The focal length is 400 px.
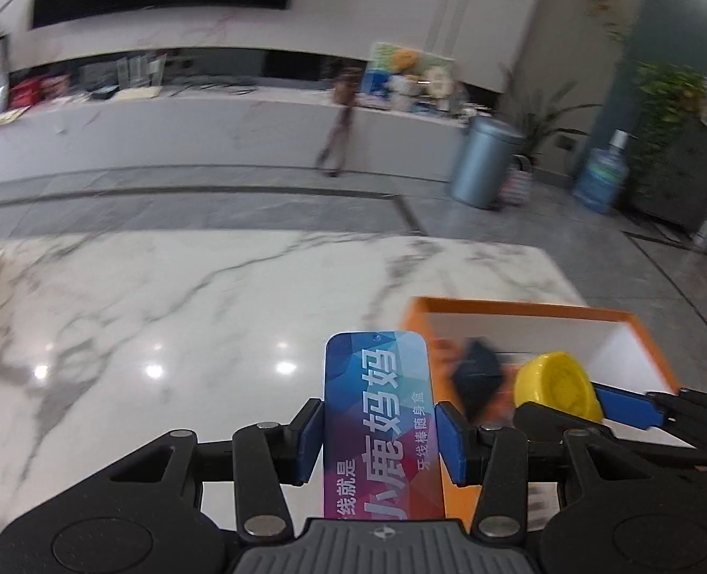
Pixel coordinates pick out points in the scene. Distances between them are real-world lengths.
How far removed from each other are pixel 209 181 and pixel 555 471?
1.628 m

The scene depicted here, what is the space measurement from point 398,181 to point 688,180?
2.335m

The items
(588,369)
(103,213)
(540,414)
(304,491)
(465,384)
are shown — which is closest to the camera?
(540,414)

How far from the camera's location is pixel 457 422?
0.373 feet

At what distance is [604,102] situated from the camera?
1.951m

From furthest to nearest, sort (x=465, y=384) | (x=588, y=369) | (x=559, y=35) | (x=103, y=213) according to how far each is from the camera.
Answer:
1. (x=559, y=35)
2. (x=103, y=213)
3. (x=588, y=369)
4. (x=465, y=384)

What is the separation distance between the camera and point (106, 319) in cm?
39.9

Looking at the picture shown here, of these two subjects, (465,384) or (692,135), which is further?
(692,135)

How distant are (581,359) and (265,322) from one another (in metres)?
0.402

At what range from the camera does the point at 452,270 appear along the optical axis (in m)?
0.596

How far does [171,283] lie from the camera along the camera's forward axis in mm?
464

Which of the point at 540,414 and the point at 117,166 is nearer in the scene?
the point at 540,414

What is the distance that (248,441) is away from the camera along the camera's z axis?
9.3 cm

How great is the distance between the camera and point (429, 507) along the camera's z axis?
4.61 inches

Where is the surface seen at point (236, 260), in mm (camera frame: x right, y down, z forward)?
(-157, -36, 520)

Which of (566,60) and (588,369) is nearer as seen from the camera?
(588,369)

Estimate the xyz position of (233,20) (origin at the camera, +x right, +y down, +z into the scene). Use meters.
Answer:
(-0.548, -1.177, 1.411)

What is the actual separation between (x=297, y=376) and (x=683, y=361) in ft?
5.455

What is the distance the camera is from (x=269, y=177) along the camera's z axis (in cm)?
160.7

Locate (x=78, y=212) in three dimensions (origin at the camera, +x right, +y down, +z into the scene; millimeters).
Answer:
(-1036, -294, 1217)

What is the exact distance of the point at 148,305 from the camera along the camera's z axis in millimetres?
429

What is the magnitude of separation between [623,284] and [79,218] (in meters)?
2.317

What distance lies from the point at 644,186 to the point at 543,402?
2.883 meters
